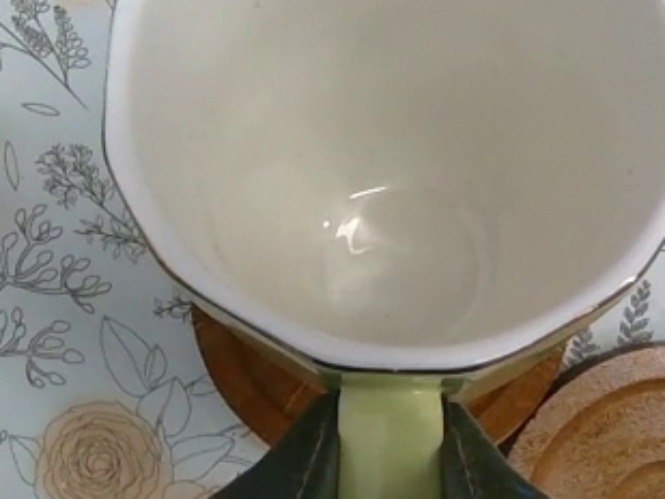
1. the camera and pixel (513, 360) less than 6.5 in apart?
Yes
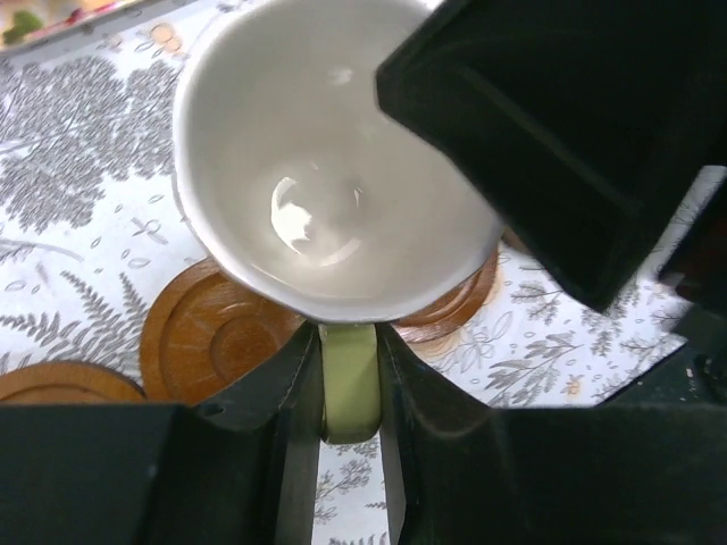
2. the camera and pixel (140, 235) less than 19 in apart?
Yes
